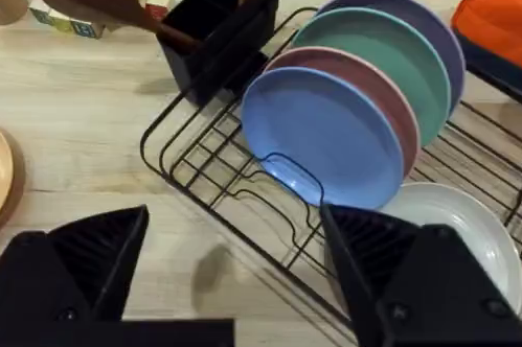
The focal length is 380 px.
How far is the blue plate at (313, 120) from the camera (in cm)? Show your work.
Actual span ≈ 17.2 cm
Edges: (252, 85), (395, 192)
Apparent span = √((395 - 252)² + (192 - 85)²) = 179 px
Depth = focal length × actual span / apparent span = 380 × 17.2 / 179 = 36.5 cm
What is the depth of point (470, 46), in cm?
49.0
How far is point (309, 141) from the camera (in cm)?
40.7
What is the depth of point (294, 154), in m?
0.430
